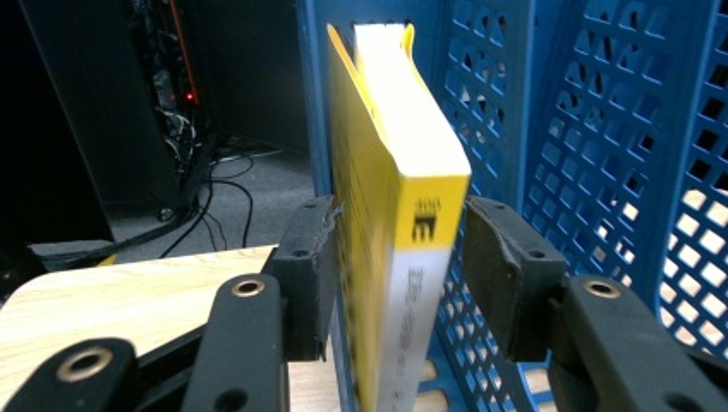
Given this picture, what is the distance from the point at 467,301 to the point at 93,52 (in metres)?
1.324

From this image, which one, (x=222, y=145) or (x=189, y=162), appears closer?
(x=189, y=162)

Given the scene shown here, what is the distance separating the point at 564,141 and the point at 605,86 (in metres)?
0.040

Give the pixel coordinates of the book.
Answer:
(404, 163)

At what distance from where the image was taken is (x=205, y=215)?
4.720 ft

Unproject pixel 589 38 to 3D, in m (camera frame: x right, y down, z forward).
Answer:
(0.132, -0.098, 0.217)

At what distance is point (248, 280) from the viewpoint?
0.231 ft

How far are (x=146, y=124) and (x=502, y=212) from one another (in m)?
1.390

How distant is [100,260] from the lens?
123.0cm

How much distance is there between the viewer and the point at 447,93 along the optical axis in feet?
0.722

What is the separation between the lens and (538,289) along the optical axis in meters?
0.074

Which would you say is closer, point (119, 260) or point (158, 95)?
point (119, 260)

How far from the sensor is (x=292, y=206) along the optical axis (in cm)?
148.5

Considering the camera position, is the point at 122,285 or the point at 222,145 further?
the point at 222,145

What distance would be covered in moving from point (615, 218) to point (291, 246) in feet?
0.684

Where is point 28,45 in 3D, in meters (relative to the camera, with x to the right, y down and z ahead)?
(-0.746, -0.358, 0.824)

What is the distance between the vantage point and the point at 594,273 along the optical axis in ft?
0.766

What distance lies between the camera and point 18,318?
0.313 metres
